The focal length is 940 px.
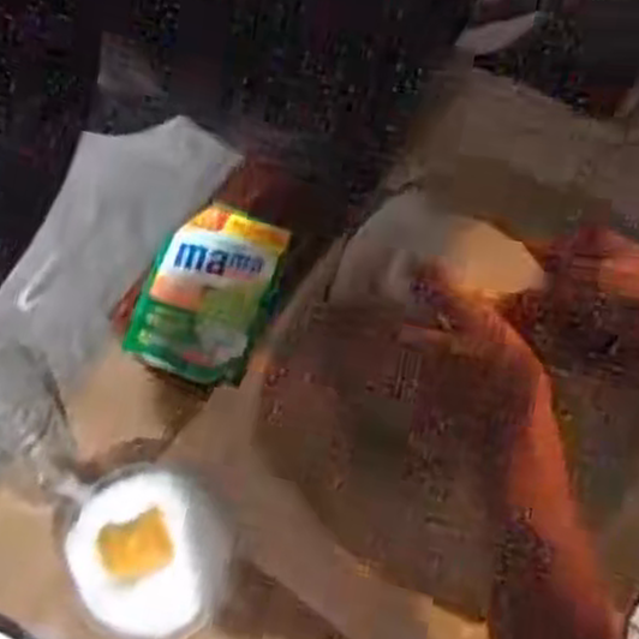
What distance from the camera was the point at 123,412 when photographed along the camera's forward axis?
0.797 m

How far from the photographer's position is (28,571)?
0.672 metres

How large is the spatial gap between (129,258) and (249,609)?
25.9 centimetres

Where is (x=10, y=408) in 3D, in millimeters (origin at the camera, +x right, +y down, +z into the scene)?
(-217, 63, 647)

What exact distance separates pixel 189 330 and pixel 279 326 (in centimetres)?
7.1

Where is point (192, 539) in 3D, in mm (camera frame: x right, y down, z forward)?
(-87, 150, 643)

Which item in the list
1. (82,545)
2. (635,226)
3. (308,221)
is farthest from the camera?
(635,226)

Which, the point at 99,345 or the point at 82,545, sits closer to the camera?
the point at 82,545

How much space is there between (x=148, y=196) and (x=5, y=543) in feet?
0.900

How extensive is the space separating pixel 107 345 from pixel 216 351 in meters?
0.089

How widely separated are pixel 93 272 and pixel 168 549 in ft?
0.657

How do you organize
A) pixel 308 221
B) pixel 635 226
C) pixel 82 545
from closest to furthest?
1. pixel 82 545
2. pixel 308 221
3. pixel 635 226

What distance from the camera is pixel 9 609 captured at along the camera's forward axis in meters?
0.653

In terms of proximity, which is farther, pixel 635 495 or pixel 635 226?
pixel 635 226

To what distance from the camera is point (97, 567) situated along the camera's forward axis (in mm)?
628

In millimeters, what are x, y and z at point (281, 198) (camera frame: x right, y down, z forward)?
(-28, -89, 692)

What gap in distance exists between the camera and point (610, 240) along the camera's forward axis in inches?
23.80

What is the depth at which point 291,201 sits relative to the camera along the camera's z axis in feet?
2.281

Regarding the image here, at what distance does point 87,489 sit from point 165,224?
7.79 inches

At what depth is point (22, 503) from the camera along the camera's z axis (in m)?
0.693

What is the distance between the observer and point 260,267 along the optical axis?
0.754 metres

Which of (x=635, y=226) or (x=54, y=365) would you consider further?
(x=635, y=226)

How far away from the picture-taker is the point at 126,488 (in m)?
0.651
